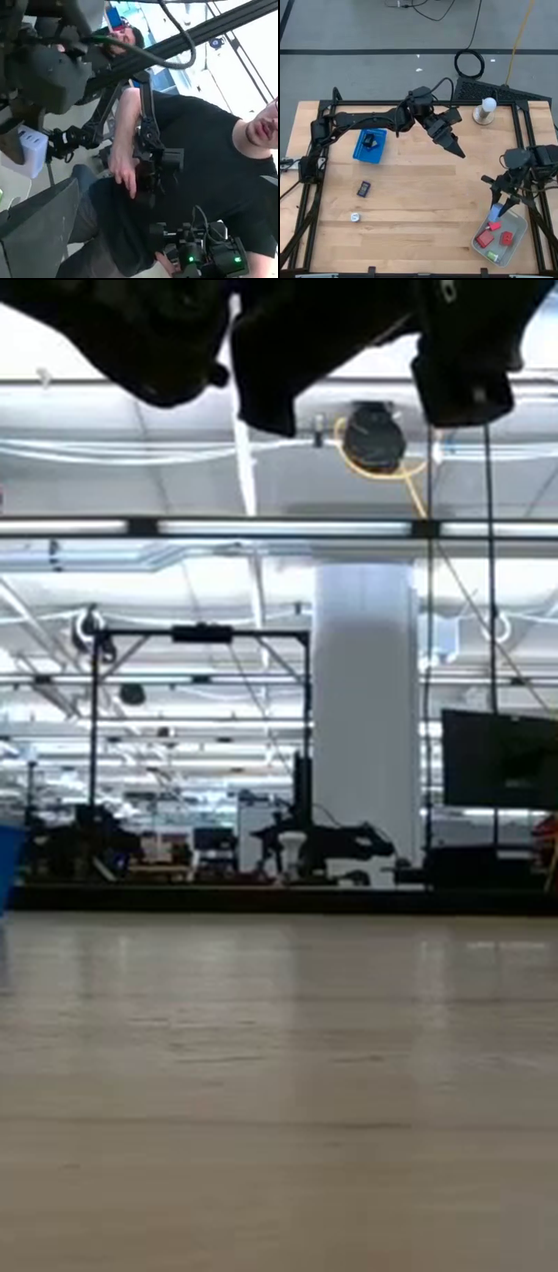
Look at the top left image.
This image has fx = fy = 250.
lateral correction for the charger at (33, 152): left
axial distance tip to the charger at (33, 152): 16.1 centimeters
